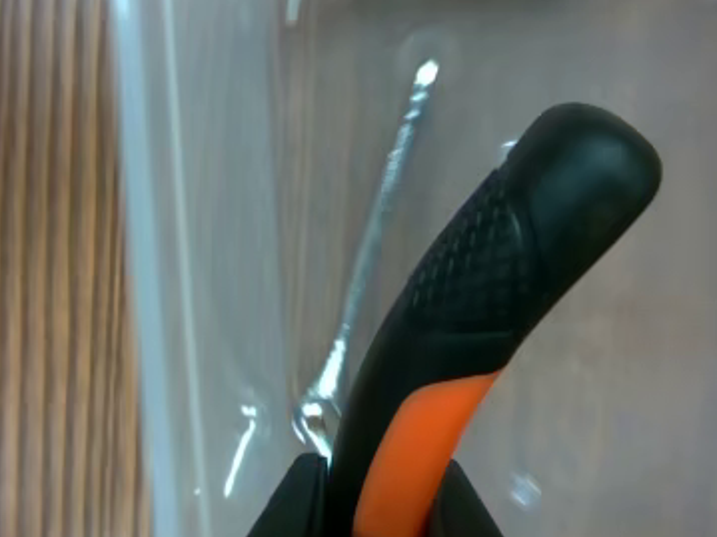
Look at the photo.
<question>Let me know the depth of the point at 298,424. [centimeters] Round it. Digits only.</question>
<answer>23</answer>
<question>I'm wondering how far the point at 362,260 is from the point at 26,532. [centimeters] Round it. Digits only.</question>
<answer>16</answer>
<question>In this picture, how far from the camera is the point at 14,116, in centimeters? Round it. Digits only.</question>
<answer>22</answer>
